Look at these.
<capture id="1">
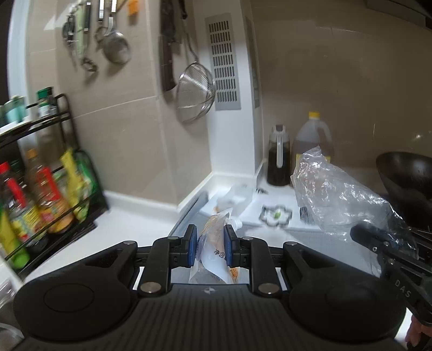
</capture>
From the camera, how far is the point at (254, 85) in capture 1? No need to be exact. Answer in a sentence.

The point at (254, 85) in capture 1 lies at roughly 54 cm from the camera.

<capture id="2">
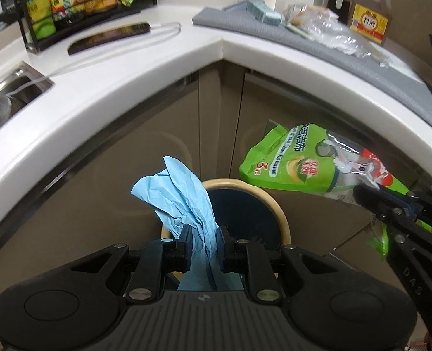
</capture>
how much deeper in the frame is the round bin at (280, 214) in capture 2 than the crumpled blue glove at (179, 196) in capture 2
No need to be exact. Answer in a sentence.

The distance from the camera to the round bin at (280, 214) in capture 2 exceeds that to the crumpled blue glove at (179, 196) in capture 2 by 30 cm.

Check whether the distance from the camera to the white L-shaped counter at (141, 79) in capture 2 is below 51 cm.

Yes

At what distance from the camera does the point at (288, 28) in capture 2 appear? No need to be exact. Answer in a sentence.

Seen from the camera, the point at (288, 28) in capture 2 lies at a depth of 36 cm.

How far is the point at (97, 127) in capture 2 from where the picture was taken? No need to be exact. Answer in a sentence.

The range from the camera to the point at (97, 127) in capture 2 is 21 cm.

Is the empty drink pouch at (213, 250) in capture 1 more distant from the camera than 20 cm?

No

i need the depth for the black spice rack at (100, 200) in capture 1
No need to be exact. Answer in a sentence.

The depth of the black spice rack at (100, 200) in capture 1 is 59 cm.

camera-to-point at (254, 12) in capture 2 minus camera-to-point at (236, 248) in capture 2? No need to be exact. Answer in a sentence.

How much farther the point at (254, 12) in capture 2 is than the point at (236, 248) in capture 2 from the camera: 30 cm.

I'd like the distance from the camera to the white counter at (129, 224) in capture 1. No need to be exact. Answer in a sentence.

The z-distance from the camera to the white counter at (129, 224) in capture 1 is 55 cm.

